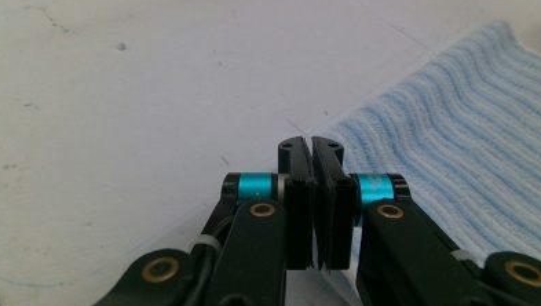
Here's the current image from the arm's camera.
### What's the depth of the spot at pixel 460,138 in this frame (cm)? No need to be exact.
16 cm

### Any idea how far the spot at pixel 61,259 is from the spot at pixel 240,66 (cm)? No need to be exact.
13 cm

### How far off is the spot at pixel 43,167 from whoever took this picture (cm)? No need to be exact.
13 cm

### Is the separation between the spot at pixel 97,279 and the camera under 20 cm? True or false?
true

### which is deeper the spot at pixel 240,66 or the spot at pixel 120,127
the spot at pixel 240,66

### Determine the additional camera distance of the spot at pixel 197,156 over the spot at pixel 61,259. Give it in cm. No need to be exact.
3 cm

